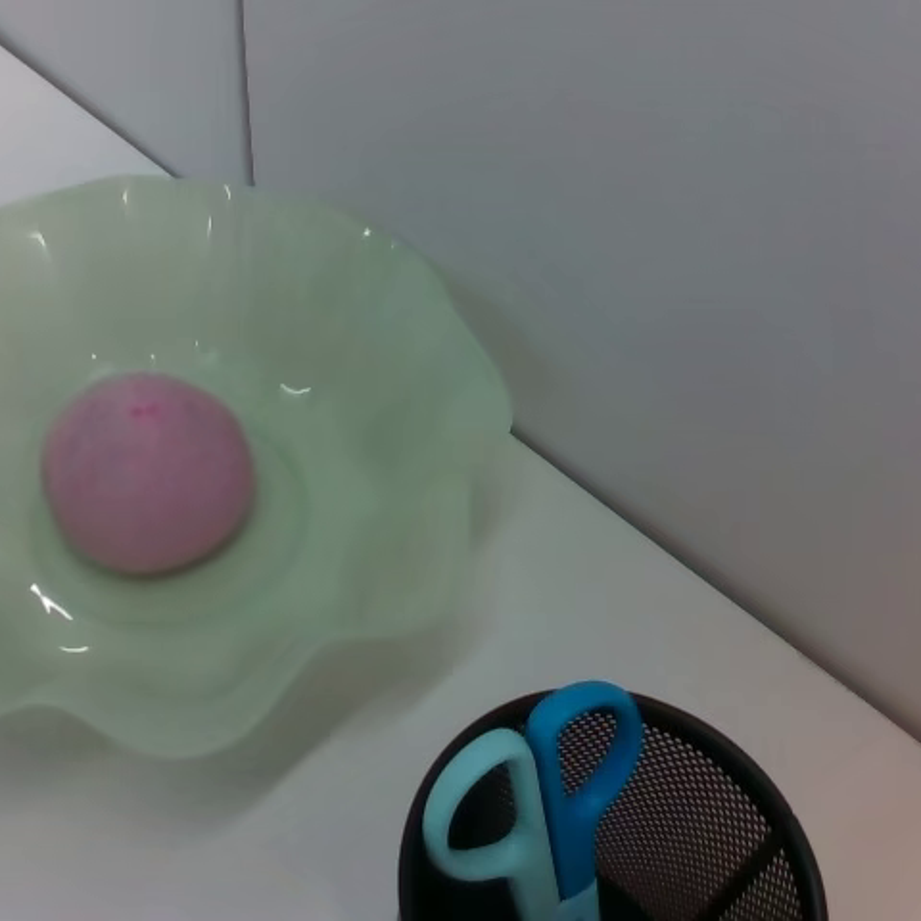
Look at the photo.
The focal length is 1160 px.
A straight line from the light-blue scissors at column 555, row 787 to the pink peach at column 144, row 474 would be 0.169 m long.
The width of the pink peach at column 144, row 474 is 0.063 m.
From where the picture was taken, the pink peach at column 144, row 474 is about 0.351 m away.
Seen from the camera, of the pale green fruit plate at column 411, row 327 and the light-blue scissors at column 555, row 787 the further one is the pale green fruit plate.
